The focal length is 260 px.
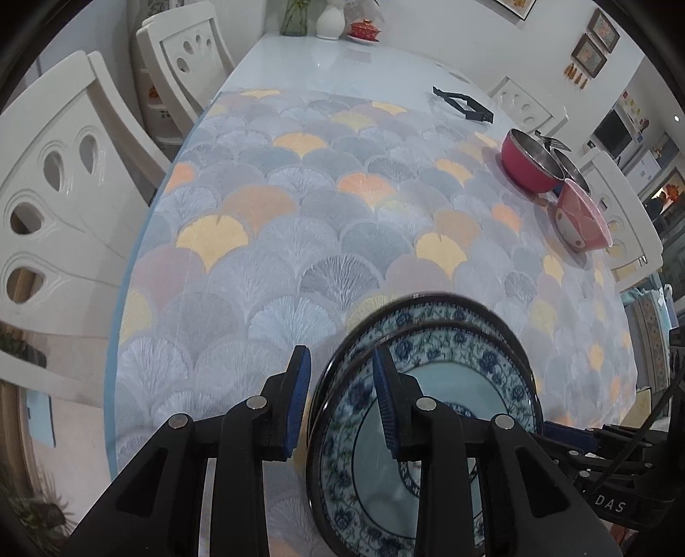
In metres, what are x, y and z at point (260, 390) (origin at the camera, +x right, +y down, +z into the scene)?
(-0.048, 0.062, 0.144)

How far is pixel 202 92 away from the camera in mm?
393

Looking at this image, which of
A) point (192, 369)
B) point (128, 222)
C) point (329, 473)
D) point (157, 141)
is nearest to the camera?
point (329, 473)

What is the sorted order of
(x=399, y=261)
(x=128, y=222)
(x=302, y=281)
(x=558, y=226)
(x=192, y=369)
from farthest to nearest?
(x=558, y=226)
(x=128, y=222)
(x=399, y=261)
(x=302, y=281)
(x=192, y=369)

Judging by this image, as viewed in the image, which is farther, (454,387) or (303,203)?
(303,203)

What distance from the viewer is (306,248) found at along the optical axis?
0.630 feet

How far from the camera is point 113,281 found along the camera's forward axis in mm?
232

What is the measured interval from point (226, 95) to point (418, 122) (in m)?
0.283

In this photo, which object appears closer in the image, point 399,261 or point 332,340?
point 332,340

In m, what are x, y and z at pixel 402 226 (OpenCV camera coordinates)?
(0.055, -0.052, 0.221)

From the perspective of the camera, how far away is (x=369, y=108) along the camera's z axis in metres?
0.315

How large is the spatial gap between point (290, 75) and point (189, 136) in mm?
269

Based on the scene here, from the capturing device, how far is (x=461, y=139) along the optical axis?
0.336 m

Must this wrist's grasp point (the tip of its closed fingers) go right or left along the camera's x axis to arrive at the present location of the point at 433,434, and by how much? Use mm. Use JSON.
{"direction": "right", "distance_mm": 27}

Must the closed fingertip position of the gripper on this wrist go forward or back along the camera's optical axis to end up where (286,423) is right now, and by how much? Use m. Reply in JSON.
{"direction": "back", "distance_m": 0.058}

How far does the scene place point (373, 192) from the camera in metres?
0.233

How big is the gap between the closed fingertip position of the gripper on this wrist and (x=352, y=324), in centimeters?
4.5

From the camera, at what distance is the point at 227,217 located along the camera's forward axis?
0.188 metres

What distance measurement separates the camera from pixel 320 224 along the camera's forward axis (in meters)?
0.203

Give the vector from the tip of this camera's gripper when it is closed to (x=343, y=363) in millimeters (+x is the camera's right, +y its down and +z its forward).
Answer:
(2, 6, 3)

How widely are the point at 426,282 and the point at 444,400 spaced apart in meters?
0.093

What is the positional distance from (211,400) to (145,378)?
4.8 centimetres

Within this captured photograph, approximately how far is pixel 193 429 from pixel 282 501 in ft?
0.328

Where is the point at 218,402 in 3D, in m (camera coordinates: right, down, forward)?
(-0.073, 0.070, 0.134)

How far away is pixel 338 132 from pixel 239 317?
235 millimetres

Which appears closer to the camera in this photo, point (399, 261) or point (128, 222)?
point (399, 261)

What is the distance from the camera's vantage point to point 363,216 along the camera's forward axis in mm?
216
